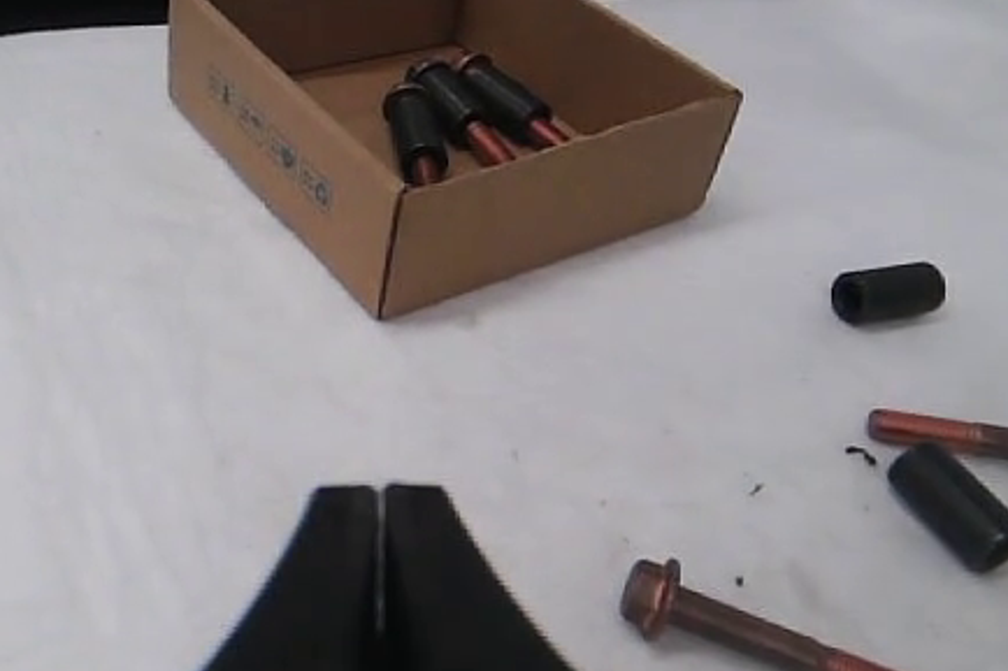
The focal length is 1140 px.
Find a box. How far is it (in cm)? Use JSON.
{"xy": [437, 247], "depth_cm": 34.1}
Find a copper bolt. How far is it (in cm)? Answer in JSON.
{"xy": [653, 602], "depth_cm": 26.6}
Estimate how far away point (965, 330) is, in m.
0.383
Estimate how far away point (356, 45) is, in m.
0.472
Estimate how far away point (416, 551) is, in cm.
9.9
